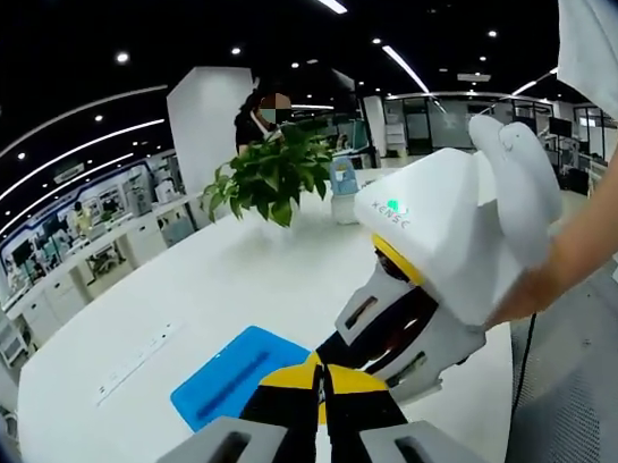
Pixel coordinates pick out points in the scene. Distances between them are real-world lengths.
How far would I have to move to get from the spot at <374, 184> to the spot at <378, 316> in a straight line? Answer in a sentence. The segment joining the spot at <374, 184> and the spot at <378, 316> has a length of 80 mm.
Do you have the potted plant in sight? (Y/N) Y
